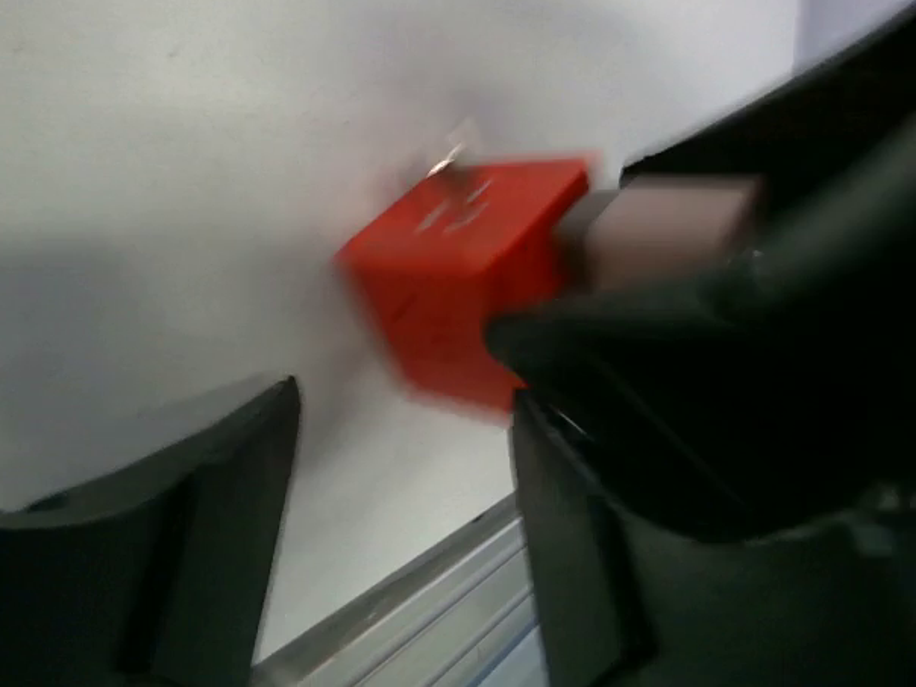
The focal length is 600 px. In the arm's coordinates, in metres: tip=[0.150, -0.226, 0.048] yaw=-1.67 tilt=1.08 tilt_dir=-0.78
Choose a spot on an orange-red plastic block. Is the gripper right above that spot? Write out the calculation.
Orange-red plastic block: at (436, 266)
Spot straight below the gripper: (404, 397)
Gap right in the picture ≈ 0.010 m
Gap up in the picture ≈ 0.032 m
Picture right, in the arm's axes = (cos(yaw), sin(yaw)) = (cos(-1.67), sin(-1.67)) = (-0.099, -0.995)
Picture up, in the arm's axes = (-sin(yaw), cos(yaw)) = (0.995, -0.099)
Move = gap right · picture right + gap up · picture up = 0.010 · (-0.099, -0.995) + 0.032 · (0.995, -0.099) = (0.031, -0.013) m
Goal = tip + move = (0.150, -0.226) + (0.031, -0.013) = (0.181, -0.239) m
Length of the move = √(0.031² + (-0.013)²) = 0.034 m
Lined up (within 0.02 m)? 0.034 ≥ 0.02, so no
